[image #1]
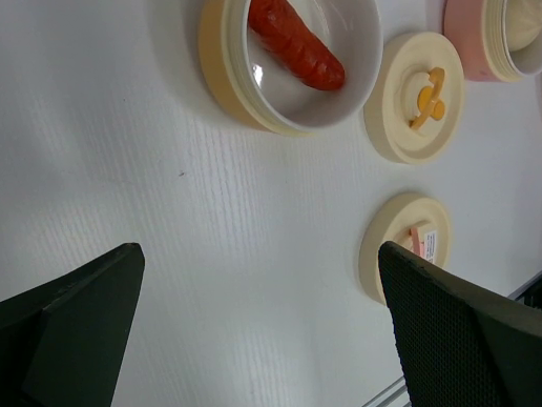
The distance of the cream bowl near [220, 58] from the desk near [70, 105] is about 8.7cm.
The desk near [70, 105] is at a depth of 22.2cm.
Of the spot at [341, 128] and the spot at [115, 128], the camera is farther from the spot at [341, 128].
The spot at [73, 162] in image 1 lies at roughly 22.9cm from the camera.
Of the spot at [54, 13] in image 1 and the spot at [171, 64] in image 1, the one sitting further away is the spot at [171, 64] in image 1.
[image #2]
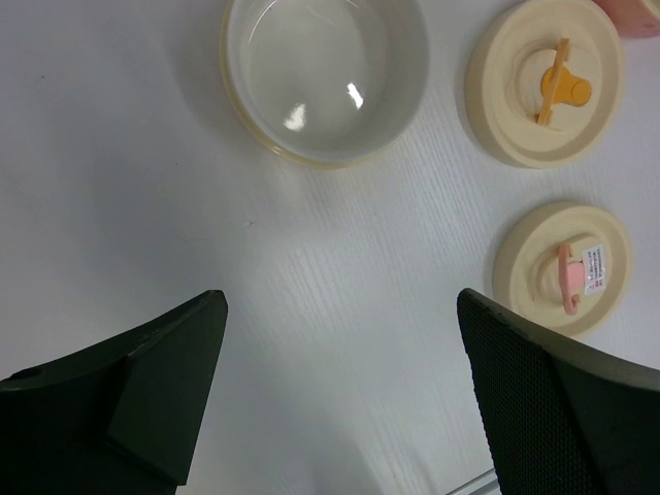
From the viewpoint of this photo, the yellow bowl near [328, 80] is 25.2cm away.
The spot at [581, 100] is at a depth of 28.3cm.
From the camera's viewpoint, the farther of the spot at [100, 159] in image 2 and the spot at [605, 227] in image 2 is the spot at [605, 227] in image 2.
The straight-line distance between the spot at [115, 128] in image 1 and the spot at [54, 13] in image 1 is 6.7cm.
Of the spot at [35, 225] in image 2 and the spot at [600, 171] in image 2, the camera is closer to the spot at [35, 225] in image 2.
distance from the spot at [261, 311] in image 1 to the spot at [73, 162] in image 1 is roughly 18.4cm
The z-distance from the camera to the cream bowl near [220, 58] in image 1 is 22.8cm.
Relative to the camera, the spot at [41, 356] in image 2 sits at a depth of 25.7cm.
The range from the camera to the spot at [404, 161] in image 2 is 28.2cm.
